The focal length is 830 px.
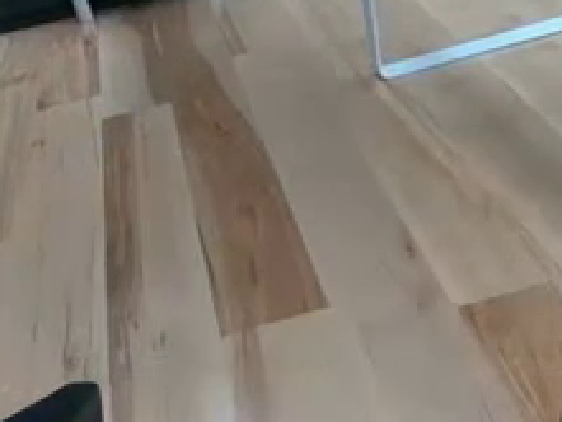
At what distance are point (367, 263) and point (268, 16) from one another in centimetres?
31.7

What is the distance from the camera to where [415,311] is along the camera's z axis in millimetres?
309

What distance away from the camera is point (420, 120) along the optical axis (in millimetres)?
435

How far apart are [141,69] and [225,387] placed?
32.6 centimetres

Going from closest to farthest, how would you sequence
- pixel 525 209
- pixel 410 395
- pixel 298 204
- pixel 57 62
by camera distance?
pixel 410 395 < pixel 525 209 < pixel 298 204 < pixel 57 62

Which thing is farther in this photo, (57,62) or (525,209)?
(57,62)

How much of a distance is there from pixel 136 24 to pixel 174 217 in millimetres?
294

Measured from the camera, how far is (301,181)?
404 mm

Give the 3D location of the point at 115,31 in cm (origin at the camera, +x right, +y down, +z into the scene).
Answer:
(-12.7, -13.6, 64.2)

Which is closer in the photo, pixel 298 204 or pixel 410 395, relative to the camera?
pixel 410 395

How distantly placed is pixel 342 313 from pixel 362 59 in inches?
9.44

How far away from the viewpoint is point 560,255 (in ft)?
1.06

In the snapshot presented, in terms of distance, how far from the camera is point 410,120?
1.432ft

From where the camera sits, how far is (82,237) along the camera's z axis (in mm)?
396

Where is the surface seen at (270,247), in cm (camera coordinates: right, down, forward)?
(-0.4, 1.7, 36.2)

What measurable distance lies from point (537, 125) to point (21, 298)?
25.9 centimetres

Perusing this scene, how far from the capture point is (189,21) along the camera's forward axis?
629mm

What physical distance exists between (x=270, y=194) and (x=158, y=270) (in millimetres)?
71

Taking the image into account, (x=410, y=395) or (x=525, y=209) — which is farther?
(x=525, y=209)

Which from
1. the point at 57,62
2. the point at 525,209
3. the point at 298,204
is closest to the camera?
the point at 525,209

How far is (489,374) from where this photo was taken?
0.28 meters

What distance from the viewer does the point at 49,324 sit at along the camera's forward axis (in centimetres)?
34.3

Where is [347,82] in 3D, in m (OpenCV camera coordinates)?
(0.039, -0.074, 0.490)
